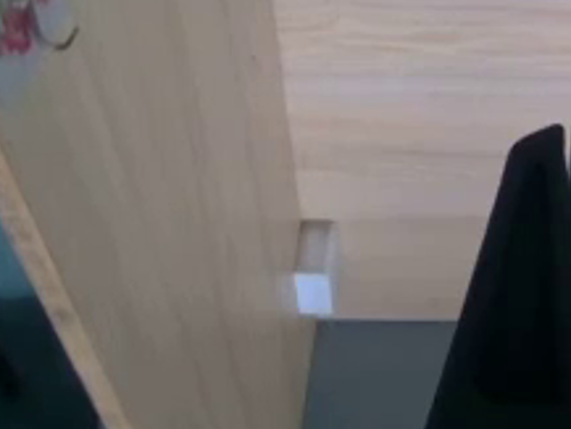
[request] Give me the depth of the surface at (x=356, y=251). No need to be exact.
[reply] Around 112 centimeters
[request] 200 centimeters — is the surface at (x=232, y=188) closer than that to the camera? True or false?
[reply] True
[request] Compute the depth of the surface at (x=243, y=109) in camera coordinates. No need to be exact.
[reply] Around 76 centimeters
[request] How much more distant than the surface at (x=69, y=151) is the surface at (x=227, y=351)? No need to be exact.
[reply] Around 31 centimeters
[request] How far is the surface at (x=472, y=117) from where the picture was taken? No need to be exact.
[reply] Around 94 centimeters
